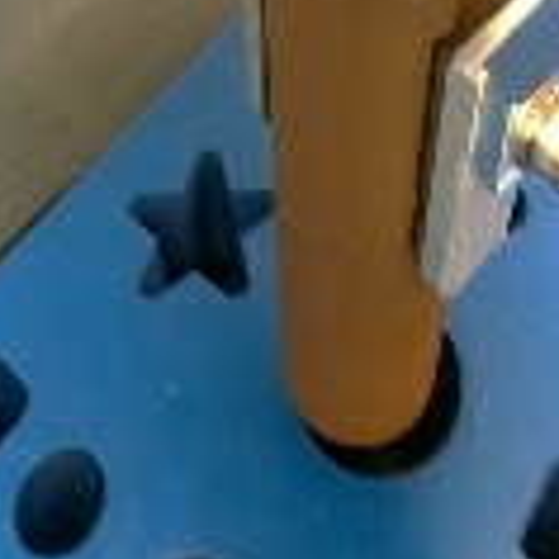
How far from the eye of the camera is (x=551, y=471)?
0.176 metres

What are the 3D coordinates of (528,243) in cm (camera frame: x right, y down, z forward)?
(7.1, -0.8, 20.8)

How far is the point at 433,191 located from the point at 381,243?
0.016 m

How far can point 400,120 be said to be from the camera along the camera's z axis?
123 millimetres

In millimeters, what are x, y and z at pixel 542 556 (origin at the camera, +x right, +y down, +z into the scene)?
(73, 57, 199)

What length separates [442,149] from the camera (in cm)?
12.0

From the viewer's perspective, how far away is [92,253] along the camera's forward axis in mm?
219

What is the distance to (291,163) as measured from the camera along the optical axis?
0.140m

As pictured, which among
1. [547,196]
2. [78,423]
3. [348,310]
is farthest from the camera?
[547,196]

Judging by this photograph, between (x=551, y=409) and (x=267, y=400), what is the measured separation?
72 millimetres

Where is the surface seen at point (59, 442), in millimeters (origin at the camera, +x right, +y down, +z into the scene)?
(-55, 31, 190)

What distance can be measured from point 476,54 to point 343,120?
0.024m

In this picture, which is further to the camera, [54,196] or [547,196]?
[54,196]

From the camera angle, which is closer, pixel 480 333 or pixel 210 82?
pixel 480 333

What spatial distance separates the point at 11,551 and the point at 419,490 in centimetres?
9.7

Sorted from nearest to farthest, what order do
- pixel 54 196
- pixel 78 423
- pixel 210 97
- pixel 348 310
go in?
1. pixel 348 310
2. pixel 78 423
3. pixel 210 97
4. pixel 54 196

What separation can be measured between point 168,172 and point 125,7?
0.100 m

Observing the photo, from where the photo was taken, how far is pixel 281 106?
135 mm

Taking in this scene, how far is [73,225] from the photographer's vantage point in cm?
22.5

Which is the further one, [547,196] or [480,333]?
[547,196]

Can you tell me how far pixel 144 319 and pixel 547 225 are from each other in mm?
116

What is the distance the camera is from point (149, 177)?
0.232 m

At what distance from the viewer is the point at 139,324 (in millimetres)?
205
